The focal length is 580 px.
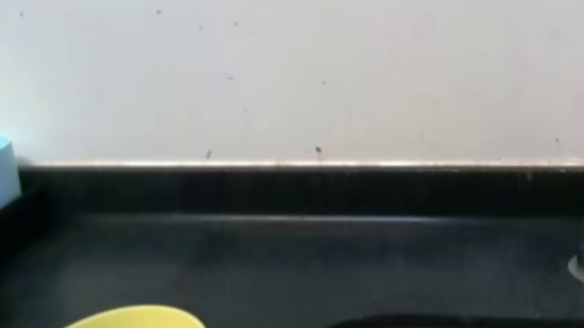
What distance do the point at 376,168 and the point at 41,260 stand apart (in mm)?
263

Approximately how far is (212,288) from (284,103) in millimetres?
155

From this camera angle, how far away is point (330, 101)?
0.452m

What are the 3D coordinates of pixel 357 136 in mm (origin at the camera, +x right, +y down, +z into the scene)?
(53, -21, 456)

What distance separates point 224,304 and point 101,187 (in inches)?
7.29

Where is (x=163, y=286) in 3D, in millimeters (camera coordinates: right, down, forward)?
(-87, 85, 404)

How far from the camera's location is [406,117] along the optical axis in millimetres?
442

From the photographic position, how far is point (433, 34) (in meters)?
0.418

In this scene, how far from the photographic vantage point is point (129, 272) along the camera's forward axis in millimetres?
426

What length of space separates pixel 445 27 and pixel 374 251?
0.557 feet

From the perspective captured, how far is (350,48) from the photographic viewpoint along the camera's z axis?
43.5 centimetres

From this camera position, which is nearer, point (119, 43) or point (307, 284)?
point (307, 284)

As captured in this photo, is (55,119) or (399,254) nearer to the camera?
(399,254)

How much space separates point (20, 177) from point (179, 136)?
13.9cm

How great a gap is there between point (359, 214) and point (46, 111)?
10.58 inches

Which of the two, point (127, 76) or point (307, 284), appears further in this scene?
point (127, 76)

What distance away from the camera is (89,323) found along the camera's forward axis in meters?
0.250

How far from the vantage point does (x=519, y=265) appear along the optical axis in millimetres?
373

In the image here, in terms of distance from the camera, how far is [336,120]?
17.95 inches

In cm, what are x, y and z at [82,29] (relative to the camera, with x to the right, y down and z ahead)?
(-15.7, -10.1, 47.5)

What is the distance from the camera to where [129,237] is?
475mm
